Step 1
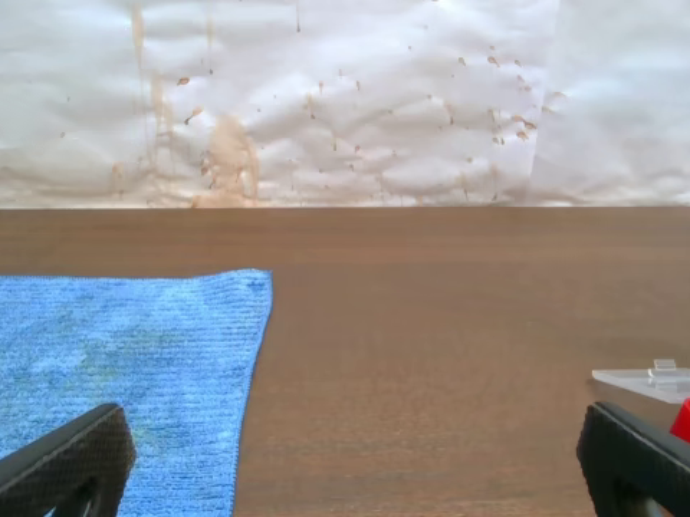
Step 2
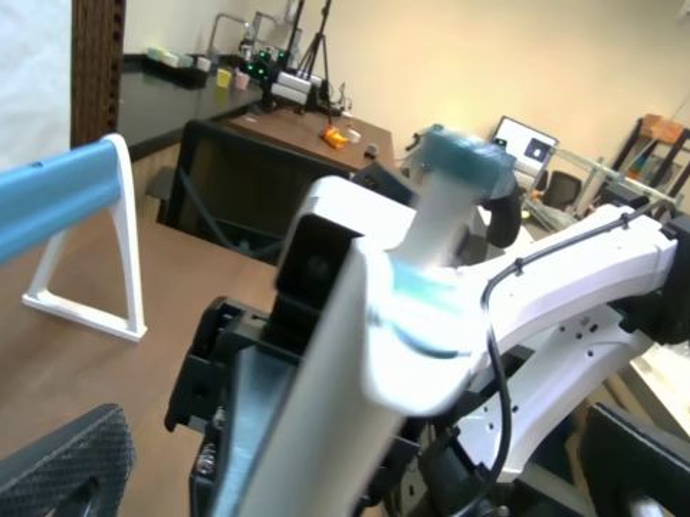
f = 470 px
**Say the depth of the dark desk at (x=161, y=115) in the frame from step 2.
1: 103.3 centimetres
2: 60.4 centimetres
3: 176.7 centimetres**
3

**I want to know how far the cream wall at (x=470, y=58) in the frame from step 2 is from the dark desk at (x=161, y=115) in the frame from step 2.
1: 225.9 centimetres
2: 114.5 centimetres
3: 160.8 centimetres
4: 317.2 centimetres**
4

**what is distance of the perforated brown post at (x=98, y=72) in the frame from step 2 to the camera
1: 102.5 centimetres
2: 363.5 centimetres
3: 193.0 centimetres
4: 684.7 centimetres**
1

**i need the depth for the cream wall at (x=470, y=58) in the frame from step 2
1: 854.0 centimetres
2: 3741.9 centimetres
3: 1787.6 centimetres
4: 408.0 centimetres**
4

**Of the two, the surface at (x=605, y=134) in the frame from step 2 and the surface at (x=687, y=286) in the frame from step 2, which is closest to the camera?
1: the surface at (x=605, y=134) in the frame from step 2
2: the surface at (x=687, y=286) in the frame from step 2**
2

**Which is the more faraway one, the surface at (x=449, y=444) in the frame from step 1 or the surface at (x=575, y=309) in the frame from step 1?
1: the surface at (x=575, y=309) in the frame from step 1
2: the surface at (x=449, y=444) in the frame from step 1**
1

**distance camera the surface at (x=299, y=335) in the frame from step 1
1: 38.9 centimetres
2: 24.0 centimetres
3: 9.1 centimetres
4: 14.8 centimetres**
1

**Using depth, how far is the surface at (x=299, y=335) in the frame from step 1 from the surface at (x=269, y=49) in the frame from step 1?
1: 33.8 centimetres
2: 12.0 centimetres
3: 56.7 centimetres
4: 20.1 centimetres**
1

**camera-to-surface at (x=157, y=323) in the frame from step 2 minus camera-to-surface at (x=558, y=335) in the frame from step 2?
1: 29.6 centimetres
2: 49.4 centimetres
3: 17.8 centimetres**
1

